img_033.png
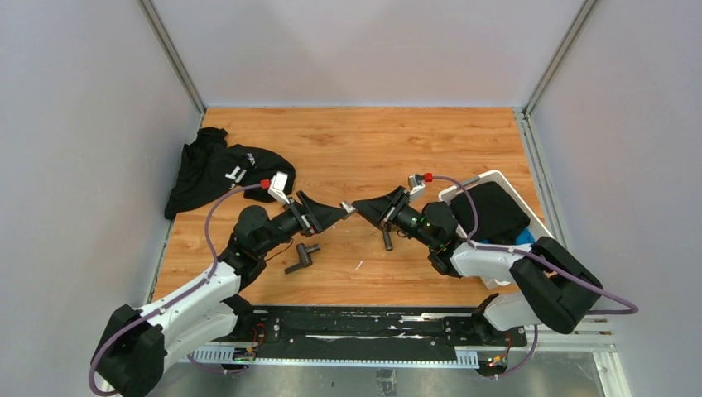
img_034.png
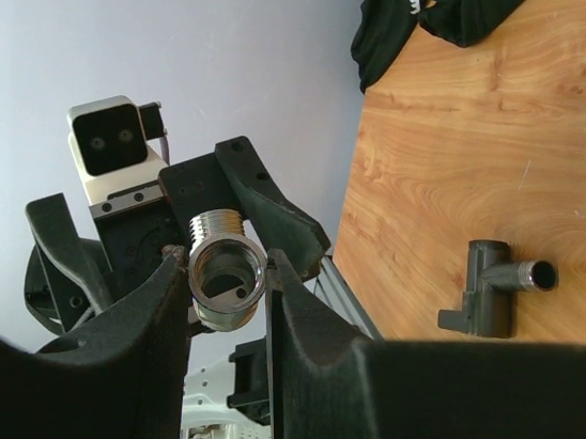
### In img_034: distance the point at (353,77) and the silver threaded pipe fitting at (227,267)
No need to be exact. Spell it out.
sixty-two centimetres

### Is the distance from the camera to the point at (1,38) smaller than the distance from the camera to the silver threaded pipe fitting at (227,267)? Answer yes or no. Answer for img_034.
no

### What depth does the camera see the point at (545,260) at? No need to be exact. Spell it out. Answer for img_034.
thirty centimetres

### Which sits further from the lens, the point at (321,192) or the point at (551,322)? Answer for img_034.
the point at (321,192)

